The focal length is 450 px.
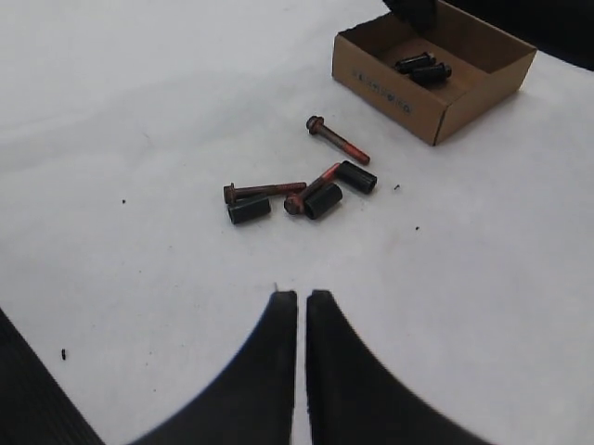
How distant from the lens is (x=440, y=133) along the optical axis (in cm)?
43.8

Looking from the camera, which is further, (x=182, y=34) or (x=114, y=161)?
(x=182, y=34)

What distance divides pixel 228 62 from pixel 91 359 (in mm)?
356

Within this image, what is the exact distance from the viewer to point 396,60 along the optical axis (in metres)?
0.537

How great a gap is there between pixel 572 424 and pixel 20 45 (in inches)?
25.63

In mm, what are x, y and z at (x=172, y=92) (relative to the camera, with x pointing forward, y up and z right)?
(494, 119, -141)

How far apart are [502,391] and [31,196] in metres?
0.402

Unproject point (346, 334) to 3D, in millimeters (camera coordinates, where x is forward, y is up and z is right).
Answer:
(100, -29, 10)

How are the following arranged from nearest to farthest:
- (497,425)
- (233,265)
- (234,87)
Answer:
(497,425)
(233,265)
(234,87)

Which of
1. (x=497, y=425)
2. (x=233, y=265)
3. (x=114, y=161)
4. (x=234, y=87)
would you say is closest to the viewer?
(x=497, y=425)

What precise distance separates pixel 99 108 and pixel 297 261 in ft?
0.912

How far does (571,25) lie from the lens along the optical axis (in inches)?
23.23

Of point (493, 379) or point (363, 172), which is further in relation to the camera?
point (363, 172)

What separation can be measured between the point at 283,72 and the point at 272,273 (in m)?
0.265

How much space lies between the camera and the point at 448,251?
1.214ft

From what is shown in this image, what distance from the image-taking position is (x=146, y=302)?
33.3cm

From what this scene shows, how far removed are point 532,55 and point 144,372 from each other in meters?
0.470

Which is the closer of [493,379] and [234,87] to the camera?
[493,379]

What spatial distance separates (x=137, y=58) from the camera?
53.2cm

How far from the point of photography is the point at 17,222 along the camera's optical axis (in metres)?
0.380

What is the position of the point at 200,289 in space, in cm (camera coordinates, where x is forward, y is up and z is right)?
(34.0, -6.6, -7.7)

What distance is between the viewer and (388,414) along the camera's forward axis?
0.236ft

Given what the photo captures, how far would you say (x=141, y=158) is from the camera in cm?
42.9
